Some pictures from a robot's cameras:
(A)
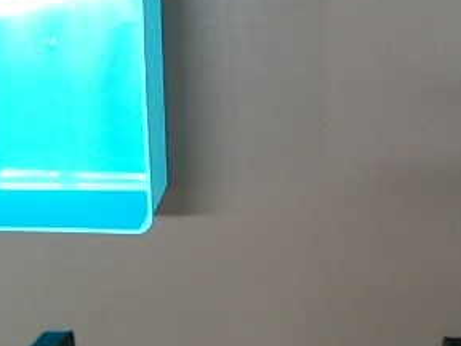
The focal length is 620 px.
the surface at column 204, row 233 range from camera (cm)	65.4
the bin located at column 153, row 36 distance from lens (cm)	56.7
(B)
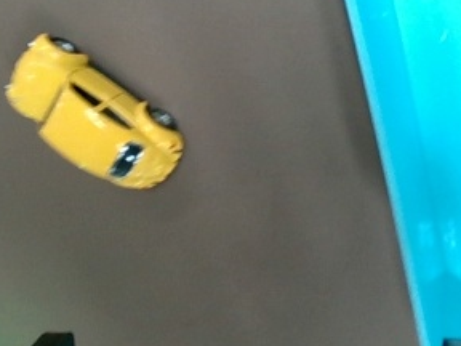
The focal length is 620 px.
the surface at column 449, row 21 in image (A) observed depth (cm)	57.1
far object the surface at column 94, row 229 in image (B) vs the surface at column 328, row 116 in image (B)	surface at column 94, row 229 in image (B)
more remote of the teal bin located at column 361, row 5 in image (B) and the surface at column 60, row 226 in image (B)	surface at column 60, row 226 in image (B)
